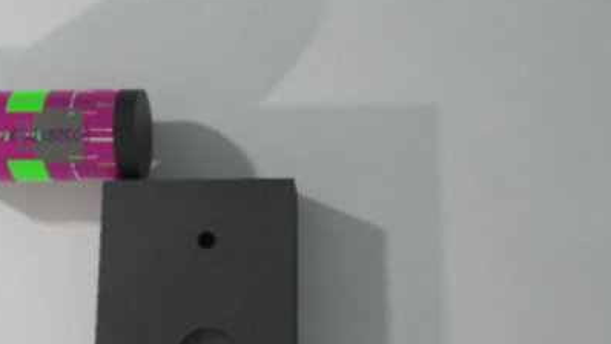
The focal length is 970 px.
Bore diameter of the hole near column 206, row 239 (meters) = 0.013
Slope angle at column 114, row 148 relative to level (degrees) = 34
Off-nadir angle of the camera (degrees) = 15
